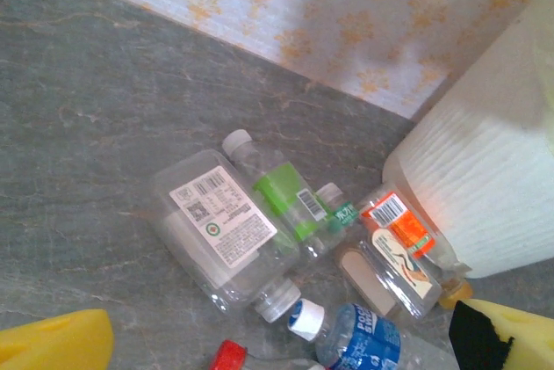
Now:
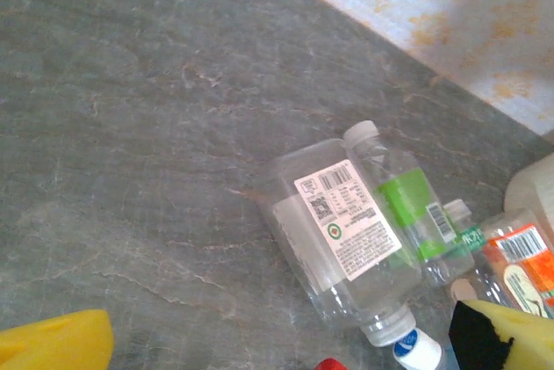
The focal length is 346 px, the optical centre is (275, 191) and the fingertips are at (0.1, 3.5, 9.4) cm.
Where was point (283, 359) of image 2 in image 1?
[188, 354]
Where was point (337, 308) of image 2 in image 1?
[225, 295]
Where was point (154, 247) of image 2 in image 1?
[46, 278]
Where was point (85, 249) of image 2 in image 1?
out of view
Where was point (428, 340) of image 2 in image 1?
[313, 306]
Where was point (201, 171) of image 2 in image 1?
[88, 200]
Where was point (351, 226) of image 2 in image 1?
[229, 222]
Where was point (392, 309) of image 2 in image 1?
[276, 286]
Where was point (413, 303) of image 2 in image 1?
[308, 281]
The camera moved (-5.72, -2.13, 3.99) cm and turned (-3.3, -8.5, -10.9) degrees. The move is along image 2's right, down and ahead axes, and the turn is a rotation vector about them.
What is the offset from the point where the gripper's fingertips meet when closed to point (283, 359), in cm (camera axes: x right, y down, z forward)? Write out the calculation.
Match in image 1: (188, 354)
Lens distortion: small
Corrected for the turn = (188, 354) rotated by (3.3, 8.5, 10.9) degrees = (217, 312)
Shift in x = 217 − 283 = -66 px
Pixels from centre = 217 − 275 = -58 px
Depth = (focal length × move right − pixels from centre × move ahead) / shift = (346 × (-5.72) − (-58) × 3.99) / (-66) = (-1979.12 − (-231.42)) / (-66) = -1747.7 / (-66) = 26.5 cm
Right of the camera = (x − centre x) × depth / focal length = (283 − 275) × 26.5 / 346 = 0.6 cm
Down from the camera = (y − centre y) × depth / focal length = (359 − 191) × 26.5 / 346 = 12.9 cm
From the fingertips = (right, down, depth) − fingertips = (0.6, 12.9, 26.5) − (0.1, 3.5, 9.4) = (0.5, 9.4, 17.1) cm
Is that point where the fingertips would close? no
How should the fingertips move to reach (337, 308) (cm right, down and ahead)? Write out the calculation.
Match in image 1: (225, 295)
Lens distortion: small
Corrected for the turn = (225, 295) rotated by (3.3, 8.5, 10.9) degrees = (260, 266)
Shift in x = 260 − 337 = -77 px
Pixels from centre = 260 − 275 = -15 px
Depth = (focal length × move right − pixels from centre × move ahead) / shift = (346 × (-5.72) − (-15) × 3.99) / (-77) = (-1979.12 − (-59.85)) / (-77) = -1919.27 / (-77) = 24.9 cm
Right of the camera = (x − centre x) × depth / focal length = (337 − 275) × 24.9 / 346 = 4.5 cm
Down from the camera = (y − centre y) × depth / focal length = (308 − 191) × 24.9 / 346 = 8.4 cm
From the fingertips = (right, down, depth) − fingertips = (4.5, 8.4, 24.9) − (0.1, 3.5, 9.4) = (4.4, 4.9, 15.5) cm
Is that point where the fingertips would close? no
